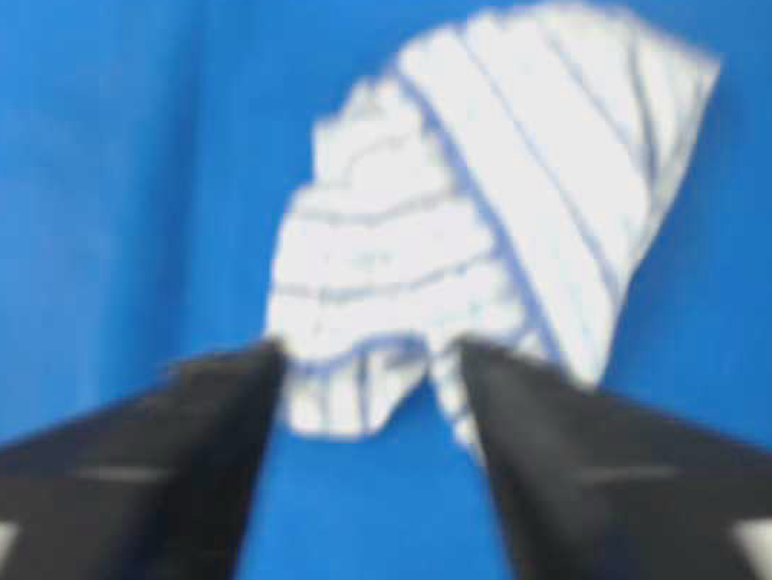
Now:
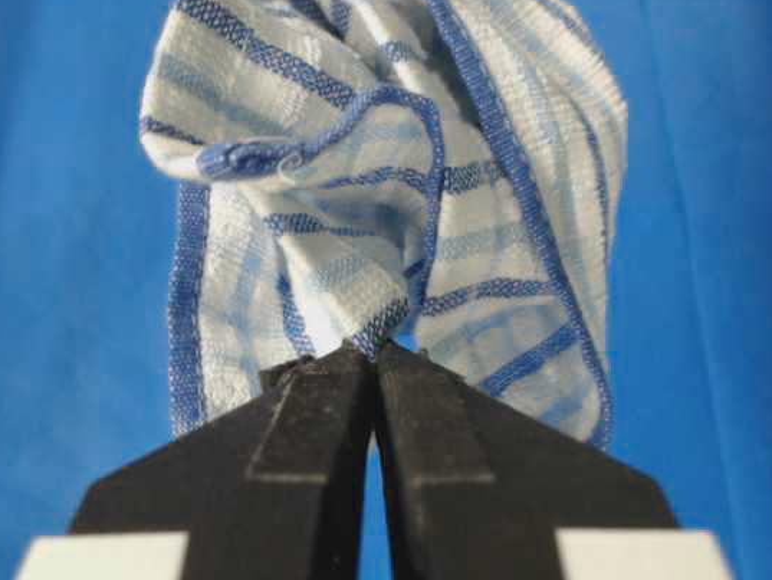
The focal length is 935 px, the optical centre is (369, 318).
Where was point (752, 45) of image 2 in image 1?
out of view
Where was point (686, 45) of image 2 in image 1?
out of view
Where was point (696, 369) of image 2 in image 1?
out of view
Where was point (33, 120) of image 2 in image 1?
out of view
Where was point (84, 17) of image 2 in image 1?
out of view
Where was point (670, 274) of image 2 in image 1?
out of view
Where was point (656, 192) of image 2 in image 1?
out of view
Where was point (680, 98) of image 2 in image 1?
out of view
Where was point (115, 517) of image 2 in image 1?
on the gripper
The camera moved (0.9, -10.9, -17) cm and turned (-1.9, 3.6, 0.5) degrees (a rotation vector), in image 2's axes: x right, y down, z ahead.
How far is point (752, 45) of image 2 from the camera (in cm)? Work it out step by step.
Same point in image 1: out of view, so can't triangulate
Depth by eye ≈ 56.5 cm
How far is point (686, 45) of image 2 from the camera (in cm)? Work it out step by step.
Same point in image 1: out of view, so can't triangulate
Depth by eye ≈ 56.4 cm
